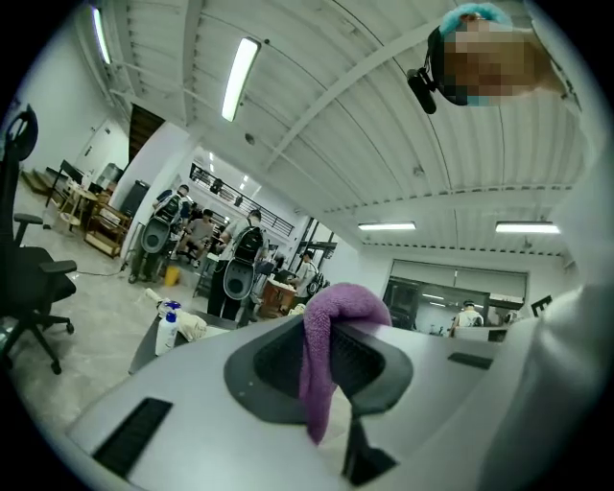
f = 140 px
> Estimate the distance between the camera and the spot at 377,318. (in meters) A rough figure will do. Digits only.
0.1
> Estimate the distance between the camera and the spot at 230,234. (in meters) A rough figure will do. Digits only.
1.7
> Estimate the distance between the camera and the spot at 436,232. (in meters) A rough figure will do. Digits only.
2.4
> Estimate the distance between the camera and the spot at 417,255. (in meters) A rough figure will do. Digits only.
3.3
> Estimate the distance between the camera and the spot at 387,138. (in meters) A rough figure will do. Digits only.
1.3
> Estimate the distance between the camera and the spot at 297,161. (in meters) A rough figure will do. Digits only.
2.4
> How far would I have to move to get from the spot at 417,255 to the spot at 377,318 in a straight line, in meters? A rough figure will do. Digits only.
4.3
